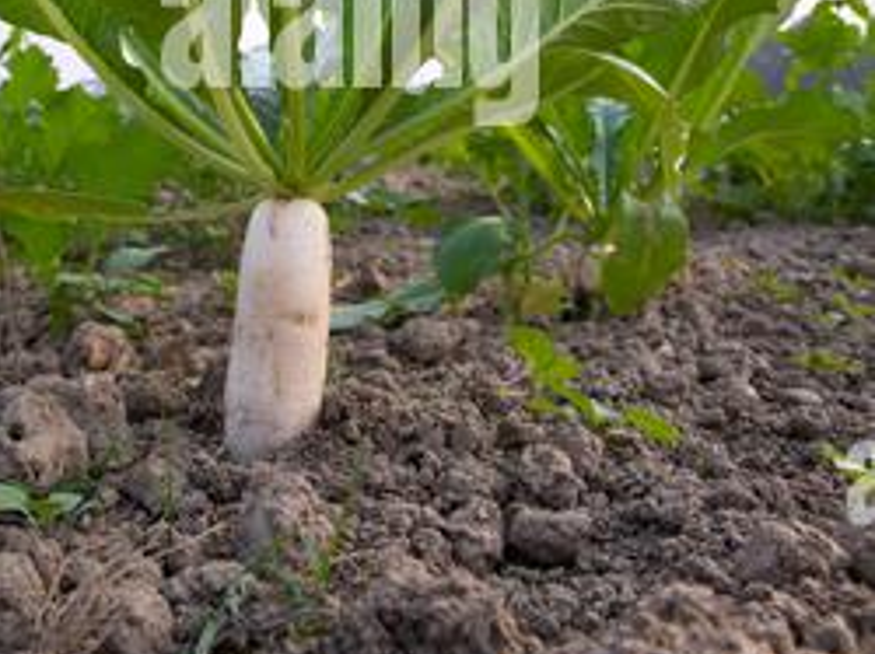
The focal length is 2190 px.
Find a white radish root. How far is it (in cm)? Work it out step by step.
Position in the image: (281, 327)
Edges: (260, 456), (295, 201)
Size in the image = √((295 - 260)² + (456 - 201)²) = 257 px
Actual size ≈ 12.4 cm
Distance = focal length × actual size / size in the image = 2190 × 12.4 / 257 = 105.7 cm
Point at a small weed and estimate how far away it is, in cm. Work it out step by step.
Position in the image: (575, 396)
Edges: (512, 347), (670, 445)
Size in the image = √((670 - 512)² + (445 - 347)²) = 186 px
Actual size ≈ 8.8 cm
Distance = focal length × actual size / size in the image = 2190 × 8.8 / 186 = 103.6 cm
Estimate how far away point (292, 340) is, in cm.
104.9
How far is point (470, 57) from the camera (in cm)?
107.2
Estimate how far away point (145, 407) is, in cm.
111.1
